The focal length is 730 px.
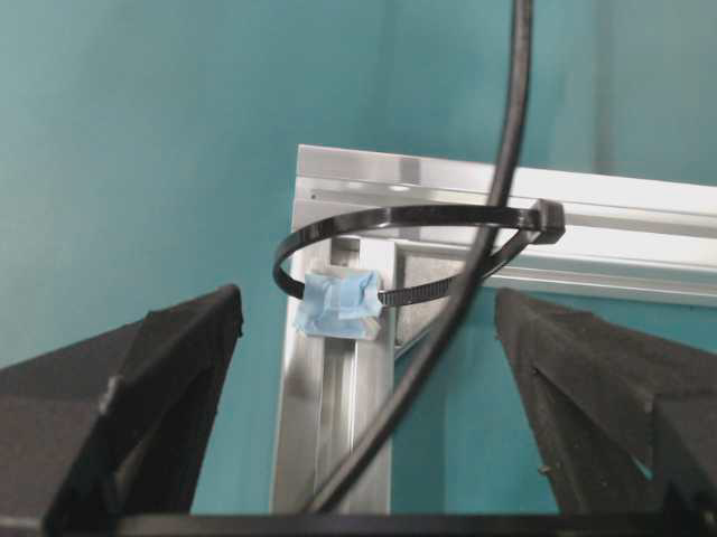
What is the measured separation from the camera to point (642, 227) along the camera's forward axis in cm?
21.8

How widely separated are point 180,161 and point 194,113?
0.02 m

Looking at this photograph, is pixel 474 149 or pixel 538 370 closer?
pixel 538 370

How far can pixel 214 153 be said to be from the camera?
24.3 centimetres

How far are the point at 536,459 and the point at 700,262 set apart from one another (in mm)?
76

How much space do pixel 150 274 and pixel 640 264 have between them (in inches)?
5.78

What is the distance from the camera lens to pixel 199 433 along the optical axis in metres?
0.13

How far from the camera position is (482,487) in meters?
0.21

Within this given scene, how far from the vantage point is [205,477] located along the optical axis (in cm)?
20.4

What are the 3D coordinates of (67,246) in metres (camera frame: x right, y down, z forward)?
(-0.088, -0.010, 0.225)

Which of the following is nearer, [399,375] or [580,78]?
[399,375]

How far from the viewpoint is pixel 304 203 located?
0.684 ft

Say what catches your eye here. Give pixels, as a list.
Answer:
- wire (510, 145)

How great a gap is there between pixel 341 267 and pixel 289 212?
0.171 feet

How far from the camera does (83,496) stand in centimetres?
7.3

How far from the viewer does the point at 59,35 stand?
0.834 ft

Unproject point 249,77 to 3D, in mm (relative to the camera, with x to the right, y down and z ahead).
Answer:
(-37, -71, 257)

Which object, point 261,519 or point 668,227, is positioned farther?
point 668,227
